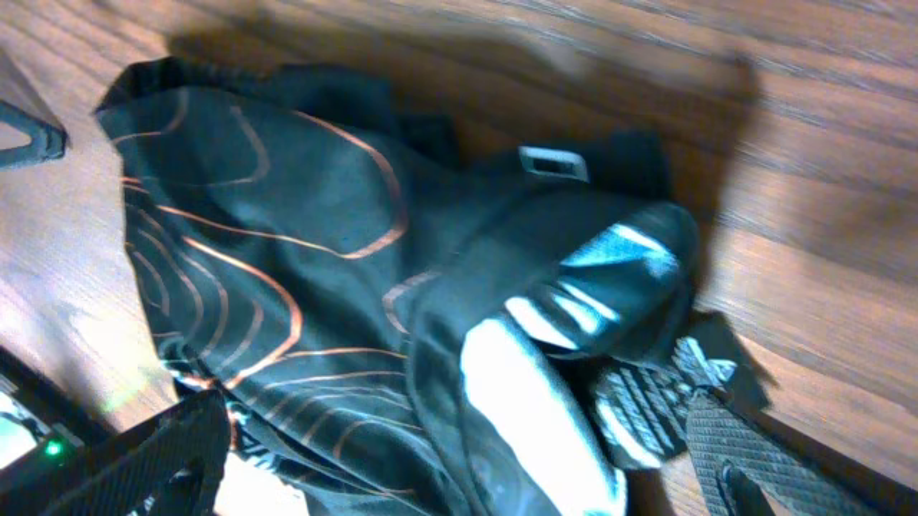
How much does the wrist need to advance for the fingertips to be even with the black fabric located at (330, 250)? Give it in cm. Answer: approx. 4.4 centimetres
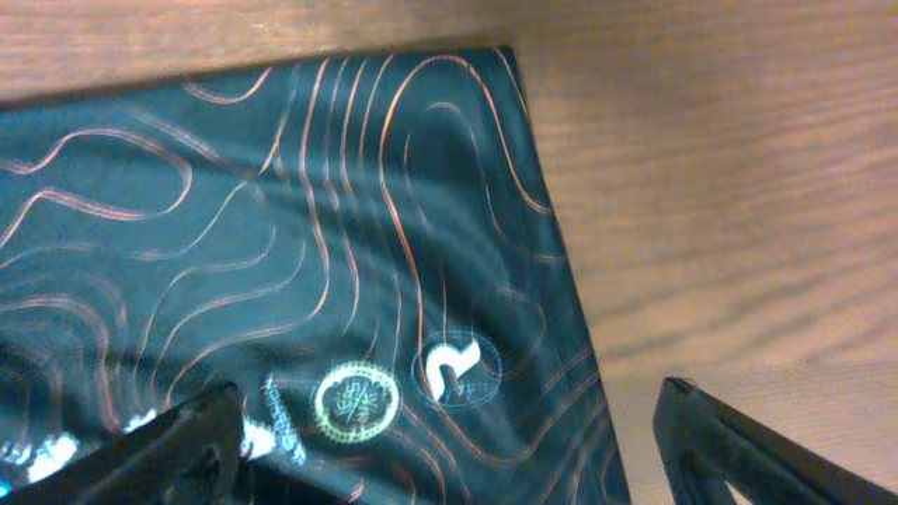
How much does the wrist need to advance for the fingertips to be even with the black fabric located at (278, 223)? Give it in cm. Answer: approx. 12.1 centimetres
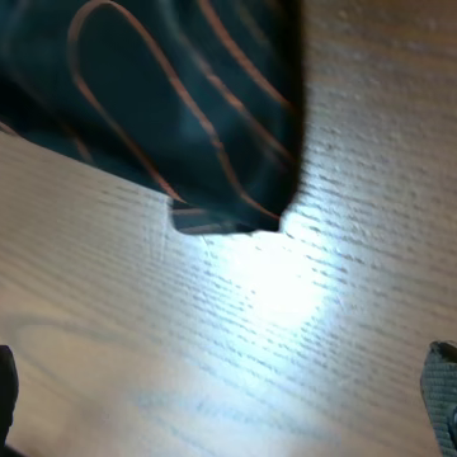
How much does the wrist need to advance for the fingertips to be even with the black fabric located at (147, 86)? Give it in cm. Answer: approx. 7.7 centimetres
